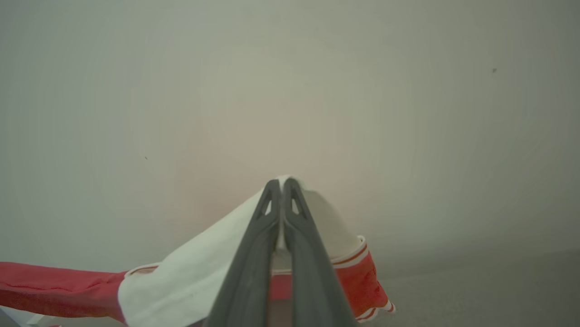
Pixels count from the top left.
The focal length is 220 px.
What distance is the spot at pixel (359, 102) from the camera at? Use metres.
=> I'd say 0.320 metres.
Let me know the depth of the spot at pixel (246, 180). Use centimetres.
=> Somewhere near 40.6 centimetres.
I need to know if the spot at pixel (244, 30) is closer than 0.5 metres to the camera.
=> yes
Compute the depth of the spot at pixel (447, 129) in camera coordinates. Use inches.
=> 12.0 inches, roughly.
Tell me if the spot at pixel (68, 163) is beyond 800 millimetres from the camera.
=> no
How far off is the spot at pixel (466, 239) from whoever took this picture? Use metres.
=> Depth: 0.349 metres.
